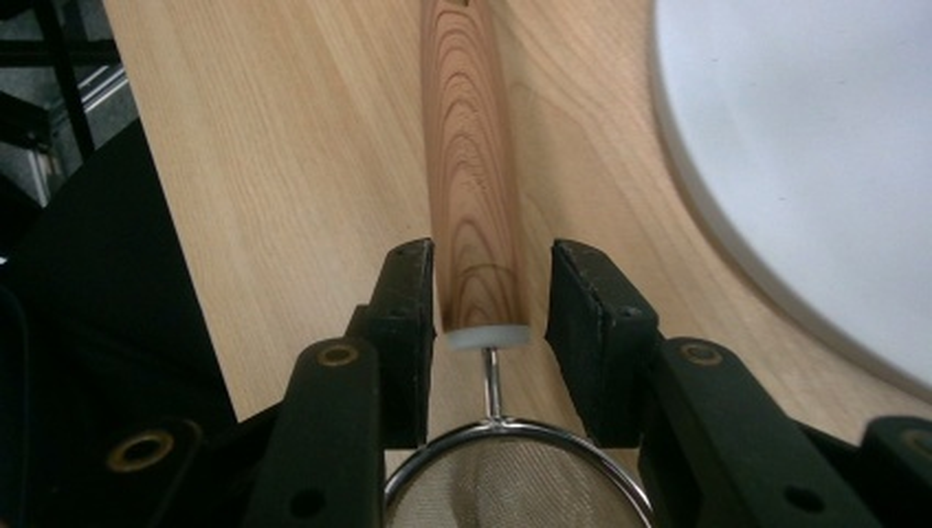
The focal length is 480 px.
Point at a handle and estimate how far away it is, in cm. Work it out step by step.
Position in the image: (467, 135)
Opposite edges: (430, 176), (513, 169)
Size in pixels = sqrt((513 - 430)^2 + (176 - 169)^2) = 83 px
Real size: about 2.1 cm
Distance = focal length * real size / size in pixels = 480 * 2.1 / 83 = 12.1 cm
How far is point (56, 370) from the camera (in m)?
0.254
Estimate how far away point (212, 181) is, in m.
0.169
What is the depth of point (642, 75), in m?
0.130
